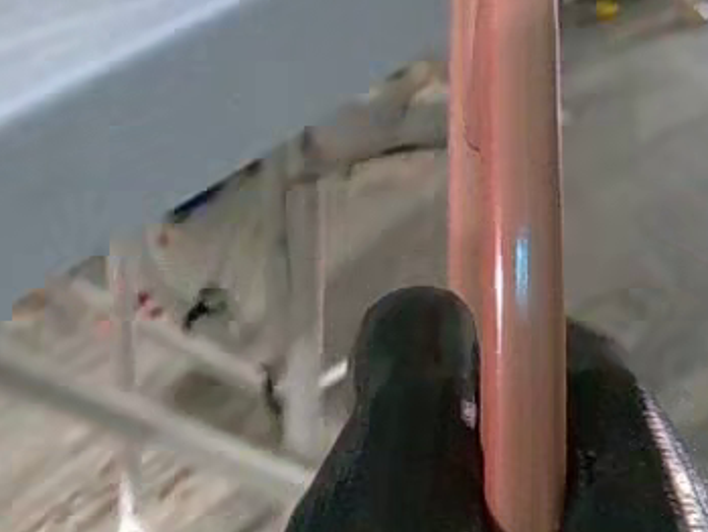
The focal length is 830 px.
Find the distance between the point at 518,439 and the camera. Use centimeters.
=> 6.3
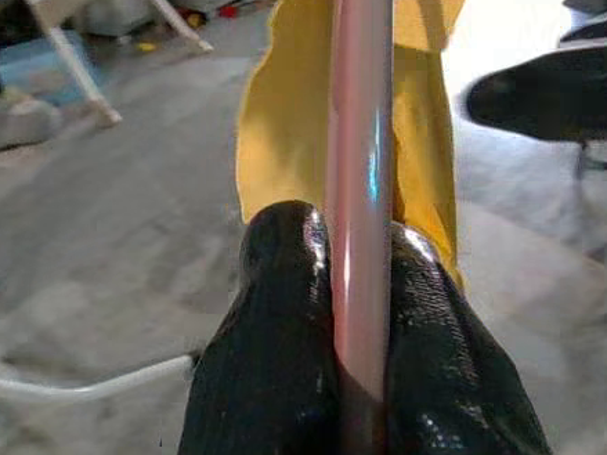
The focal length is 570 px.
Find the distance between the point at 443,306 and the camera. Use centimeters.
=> 6.7
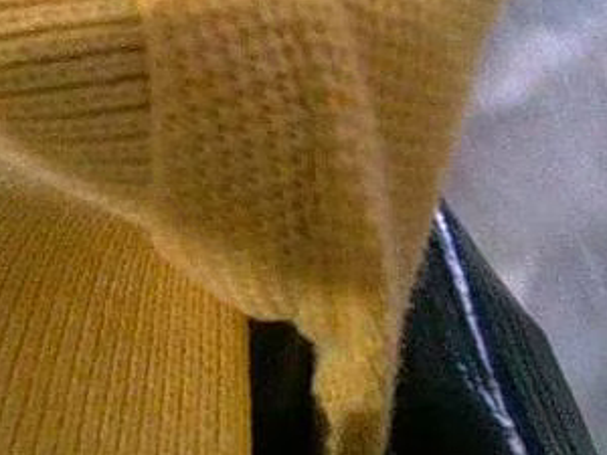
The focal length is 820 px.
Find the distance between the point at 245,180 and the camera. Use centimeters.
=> 5.7
